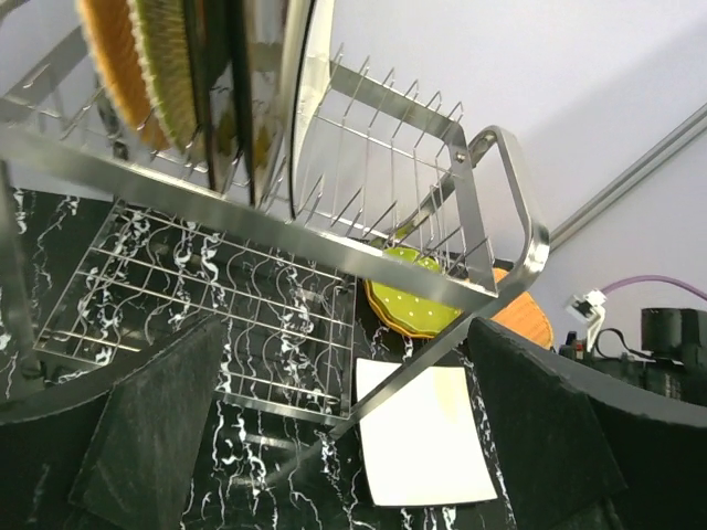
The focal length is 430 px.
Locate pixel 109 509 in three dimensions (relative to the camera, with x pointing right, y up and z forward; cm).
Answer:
(-4.4, -4.3, 7.7)

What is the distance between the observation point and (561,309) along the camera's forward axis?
3.189 feet

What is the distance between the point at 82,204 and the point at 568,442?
732mm

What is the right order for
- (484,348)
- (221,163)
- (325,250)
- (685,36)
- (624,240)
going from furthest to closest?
(624,240) → (685,36) → (325,250) → (221,163) → (484,348)

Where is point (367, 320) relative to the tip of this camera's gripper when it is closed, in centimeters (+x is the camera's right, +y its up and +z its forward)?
(2.3, -7.1, 60.4)

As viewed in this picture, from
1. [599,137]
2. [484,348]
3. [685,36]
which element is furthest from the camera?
[599,137]

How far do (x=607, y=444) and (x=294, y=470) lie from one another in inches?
21.85

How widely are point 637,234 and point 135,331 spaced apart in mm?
903

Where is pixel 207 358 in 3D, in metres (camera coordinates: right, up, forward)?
(-0.043, -0.026, 0.125)

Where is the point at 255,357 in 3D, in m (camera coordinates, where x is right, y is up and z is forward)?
(-0.144, -0.128, 0.625)

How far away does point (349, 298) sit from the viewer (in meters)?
0.76

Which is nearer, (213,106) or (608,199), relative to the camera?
(213,106)

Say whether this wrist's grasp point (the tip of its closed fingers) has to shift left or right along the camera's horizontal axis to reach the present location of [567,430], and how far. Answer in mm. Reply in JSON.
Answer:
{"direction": "right", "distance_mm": 42}

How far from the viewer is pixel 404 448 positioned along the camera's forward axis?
62.6cm

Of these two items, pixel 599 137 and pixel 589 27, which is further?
pixel 599 137

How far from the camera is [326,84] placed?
452 mm

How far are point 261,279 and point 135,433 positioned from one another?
24.90 inches

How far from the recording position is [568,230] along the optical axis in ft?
3.14

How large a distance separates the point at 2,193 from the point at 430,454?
1.952 feet

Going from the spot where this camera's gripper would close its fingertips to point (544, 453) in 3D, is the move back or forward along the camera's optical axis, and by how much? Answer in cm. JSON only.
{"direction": "back", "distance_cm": 5.9}

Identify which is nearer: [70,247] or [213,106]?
[213,106]

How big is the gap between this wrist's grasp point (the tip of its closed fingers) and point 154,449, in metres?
0.07

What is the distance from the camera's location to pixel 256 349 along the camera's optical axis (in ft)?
2.08

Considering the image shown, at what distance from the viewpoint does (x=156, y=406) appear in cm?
9.3

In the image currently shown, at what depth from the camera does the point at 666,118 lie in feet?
2.47

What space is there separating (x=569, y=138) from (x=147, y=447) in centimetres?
82.4

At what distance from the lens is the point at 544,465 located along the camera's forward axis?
9.0 centimetres
